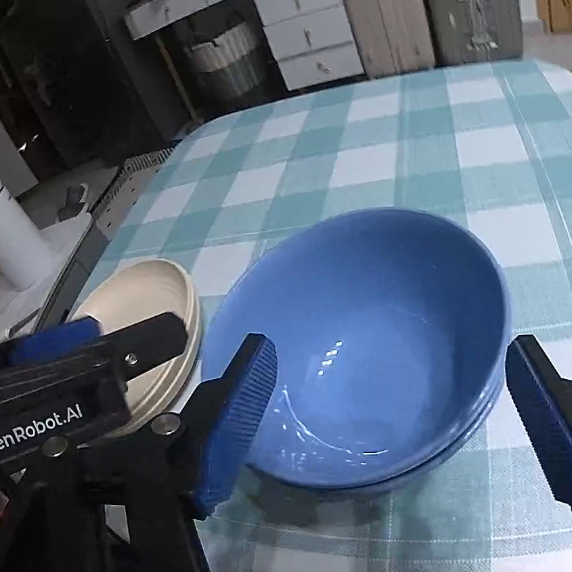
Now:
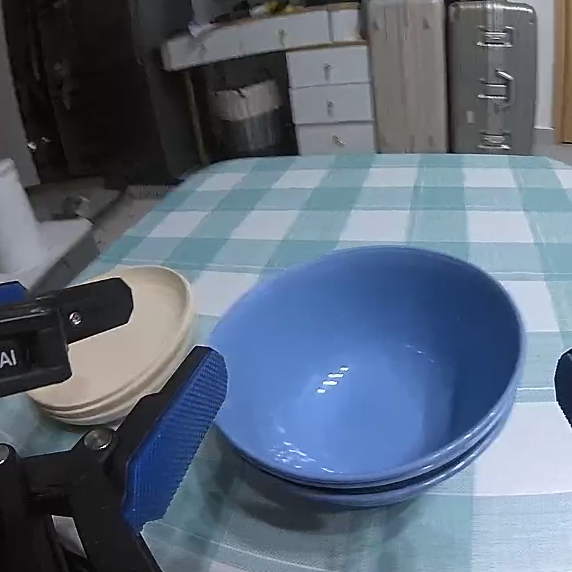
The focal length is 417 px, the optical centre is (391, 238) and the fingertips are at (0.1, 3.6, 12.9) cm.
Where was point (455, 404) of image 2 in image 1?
[457, 359]
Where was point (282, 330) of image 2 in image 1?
[277, 309]
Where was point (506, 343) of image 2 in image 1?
[492, 299]
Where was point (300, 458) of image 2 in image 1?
[315, 440]
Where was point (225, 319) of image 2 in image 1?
[226, 301]
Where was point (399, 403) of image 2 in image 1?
[401, 368]
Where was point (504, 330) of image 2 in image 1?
[489, 286]
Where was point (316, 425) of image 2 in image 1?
[326, 406]
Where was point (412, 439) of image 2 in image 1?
[420, 403]
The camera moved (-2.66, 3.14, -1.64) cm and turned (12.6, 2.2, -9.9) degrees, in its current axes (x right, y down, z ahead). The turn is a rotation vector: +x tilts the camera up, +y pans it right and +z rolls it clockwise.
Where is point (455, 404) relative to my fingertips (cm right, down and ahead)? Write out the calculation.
Same point in image 1: (457, 359)
Lens distortion: noticeable, but triangulation still works here
Corrected for the turn = (457, 359) rotated by (-12.6, -2.2, 9.9) degrees = (414, 475)
Disparity in y = 475 − 404 = 71 px
Pixels from centre = 475 − 238 = 237 px
Depth = (focal length × move down − pixels from centre × move ahead) / disparity = (417 × 3.14 − 237 × (-1.64)) / 71 = (1309.38 − (-388.68)) / 71 = 1698.06 / 71 = 23.9 cm
Right of the camera ≈ 3.9 cm
Down from the camera ≈ 10.1 cm
From the fingertips = (right, down, depth) − fingertips = (3.9, 10.1, 23.9) − (0.1, 3.6, 12.9) = (3.8, 6.5, 11.0) cm
Between the fingers? no
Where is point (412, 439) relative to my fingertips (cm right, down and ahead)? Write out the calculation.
Same point in image 1: (420, 403)
Lens distortion: too large to triangulate
Depth ≈ 23.8 cm
Right of the camera ≈ 1.3 cm
Down from the camera ≈ 12.5 cm
From the fingertips = (right, down, depth) − fingertips = (1.3, 12.5, 23.8) − (0.1, 3.6, 12.9) = (1.2, 8.9, 10.9) cm
Between the fingers? no
